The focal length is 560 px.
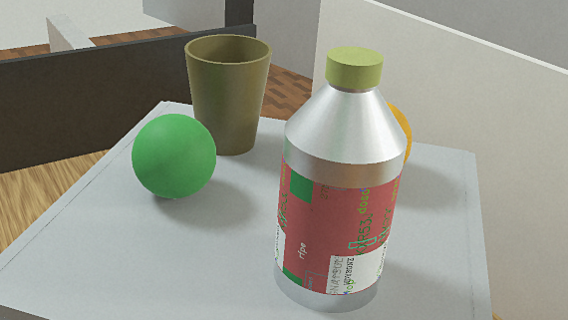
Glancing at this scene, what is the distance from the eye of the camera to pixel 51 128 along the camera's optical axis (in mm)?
1209

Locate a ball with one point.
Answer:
[173,156]

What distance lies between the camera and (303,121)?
31.4cm

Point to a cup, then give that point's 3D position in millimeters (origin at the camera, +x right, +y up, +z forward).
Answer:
(228, 88), at (-46, 60, 463)

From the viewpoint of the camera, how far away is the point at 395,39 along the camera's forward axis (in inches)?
51.38

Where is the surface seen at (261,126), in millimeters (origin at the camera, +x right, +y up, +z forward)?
(-23, 34, 562)

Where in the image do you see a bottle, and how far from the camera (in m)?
[338, 187], 0.307 m

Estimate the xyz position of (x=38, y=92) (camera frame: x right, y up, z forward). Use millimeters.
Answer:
(-527, 145, 1155)

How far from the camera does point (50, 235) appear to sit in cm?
39.2

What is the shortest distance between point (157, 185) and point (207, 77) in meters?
0.10

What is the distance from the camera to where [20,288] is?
346mm

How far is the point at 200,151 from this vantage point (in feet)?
1.35

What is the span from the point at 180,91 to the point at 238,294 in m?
1.05

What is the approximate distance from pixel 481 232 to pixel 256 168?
0.18 meters

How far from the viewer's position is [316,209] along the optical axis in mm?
318

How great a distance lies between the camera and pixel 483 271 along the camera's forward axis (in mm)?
399

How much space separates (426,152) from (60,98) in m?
0.91
